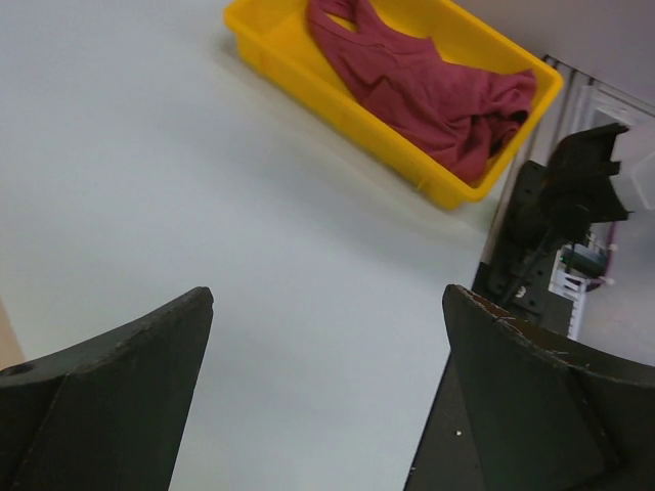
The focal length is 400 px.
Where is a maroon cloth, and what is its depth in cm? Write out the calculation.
Position in the image: (457, 112)
Opposite edges: (320, 49), (515, 133)
Size in pixels = √((515 - 320)² + (133 - 49)²) = 212 px
True size ≈ 27.6 cm
Depth = focal length × true size / size in pixels = 400 × 27.6 / 212 = 52.1 cm
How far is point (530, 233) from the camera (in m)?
0.448
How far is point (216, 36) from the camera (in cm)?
52.6
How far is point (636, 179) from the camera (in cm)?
32.4
